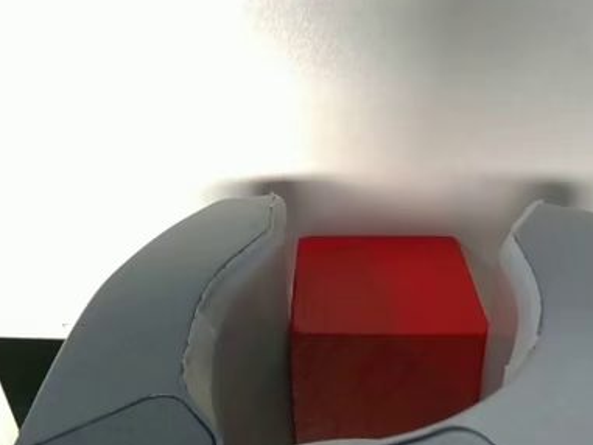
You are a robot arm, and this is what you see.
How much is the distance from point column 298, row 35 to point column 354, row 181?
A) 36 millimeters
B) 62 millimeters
A) 36 millimeters
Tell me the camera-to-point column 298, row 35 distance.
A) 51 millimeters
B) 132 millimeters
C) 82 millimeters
B) 132 millimeters
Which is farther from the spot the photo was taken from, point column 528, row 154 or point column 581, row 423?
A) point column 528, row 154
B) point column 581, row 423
A) point column 528, row 154
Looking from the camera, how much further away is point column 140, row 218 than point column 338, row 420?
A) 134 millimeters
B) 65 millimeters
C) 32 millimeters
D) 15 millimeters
C) 32 millimeters
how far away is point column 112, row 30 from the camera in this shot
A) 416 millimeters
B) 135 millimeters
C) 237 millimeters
B) 135 millimeters
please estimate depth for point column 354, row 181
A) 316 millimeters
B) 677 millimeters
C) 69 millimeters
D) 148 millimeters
D) 148 millimeters
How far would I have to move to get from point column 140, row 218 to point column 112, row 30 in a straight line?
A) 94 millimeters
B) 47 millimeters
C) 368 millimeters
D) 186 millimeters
B) 47 millimeters
